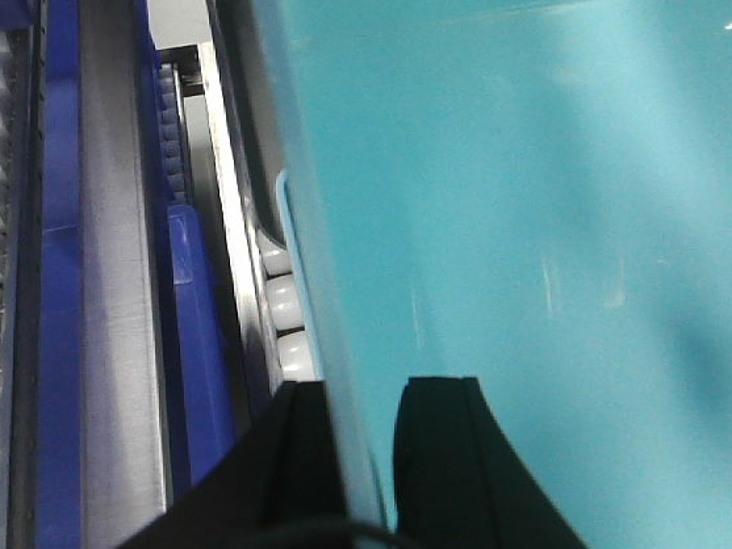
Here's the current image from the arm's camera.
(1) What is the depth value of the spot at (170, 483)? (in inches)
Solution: 12.1 inches
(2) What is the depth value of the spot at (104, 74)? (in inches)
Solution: 15.5 inches
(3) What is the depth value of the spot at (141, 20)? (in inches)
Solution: 16.6 inches
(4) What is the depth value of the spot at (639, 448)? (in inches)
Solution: 8.0 inches
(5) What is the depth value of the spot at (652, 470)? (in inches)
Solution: 8.0 inches
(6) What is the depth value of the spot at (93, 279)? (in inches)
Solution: 13.4 inches
